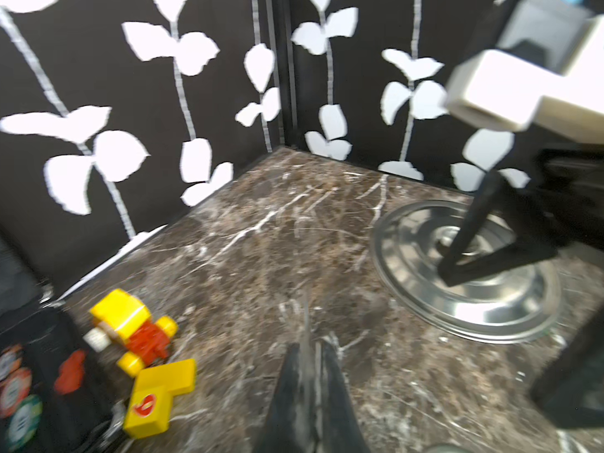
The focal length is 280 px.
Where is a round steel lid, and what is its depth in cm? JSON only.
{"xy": [504, 307], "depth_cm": 35.6}
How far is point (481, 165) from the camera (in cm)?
60.2
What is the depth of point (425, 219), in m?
0.494
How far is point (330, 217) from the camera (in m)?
0.525
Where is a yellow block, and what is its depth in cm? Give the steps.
Location: (118, 311)
Edges: (105, 296), (137, 329)
Span in pixels = √((137 - 105)² + (329 - 296)²) = 46 px
Physical span ≈ 5.3 cm
Distance from the camera = focal length × physical span / span in pixels = 280 × 5.3 / 46 = 32.3 cm
